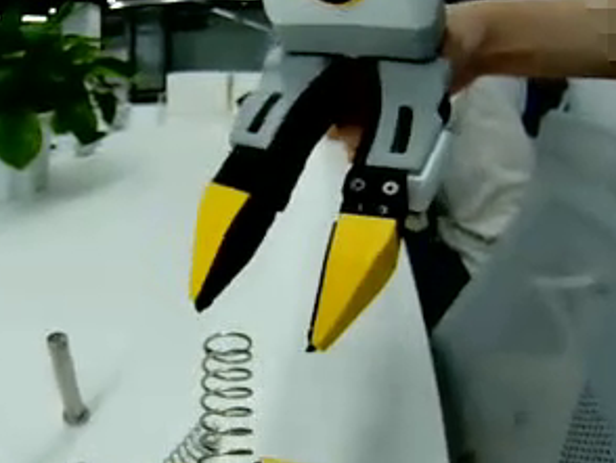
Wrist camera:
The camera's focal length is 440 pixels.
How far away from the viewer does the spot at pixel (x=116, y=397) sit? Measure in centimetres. I'd say 24.3 cm.
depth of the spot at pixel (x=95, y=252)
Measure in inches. The spot at pixel (x=95, y=252) sits about 17.0 in away.
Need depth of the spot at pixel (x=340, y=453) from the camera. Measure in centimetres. Around 22.7 cm.
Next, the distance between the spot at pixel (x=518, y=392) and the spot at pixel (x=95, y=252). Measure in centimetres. It comes to 41.2 cm.
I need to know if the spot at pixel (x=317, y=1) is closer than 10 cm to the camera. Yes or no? no
